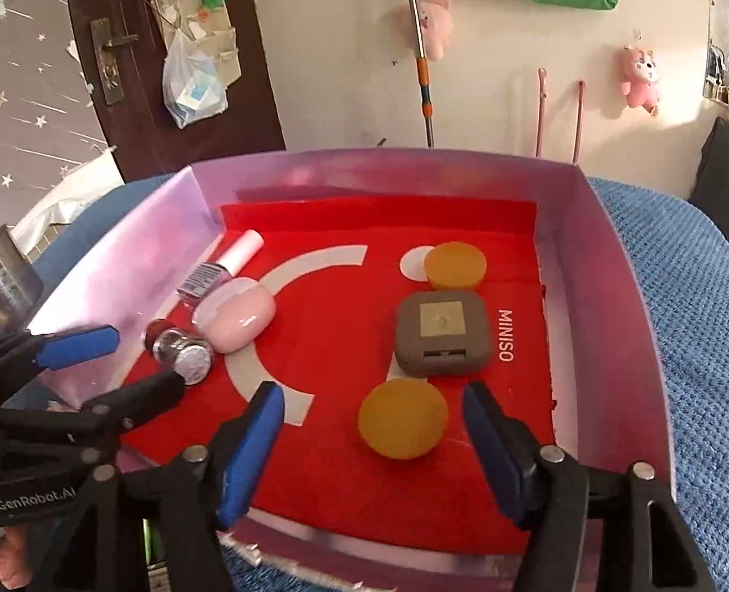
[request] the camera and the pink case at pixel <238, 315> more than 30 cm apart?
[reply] nope
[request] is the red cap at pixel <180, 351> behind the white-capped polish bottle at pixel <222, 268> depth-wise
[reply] nope
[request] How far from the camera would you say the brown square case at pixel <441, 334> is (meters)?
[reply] 0.161 m
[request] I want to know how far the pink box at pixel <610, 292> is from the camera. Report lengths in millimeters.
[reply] 124 mm
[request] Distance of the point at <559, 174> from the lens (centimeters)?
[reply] 18.4 cm
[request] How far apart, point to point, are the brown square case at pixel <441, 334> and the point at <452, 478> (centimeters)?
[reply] 6.8 cm
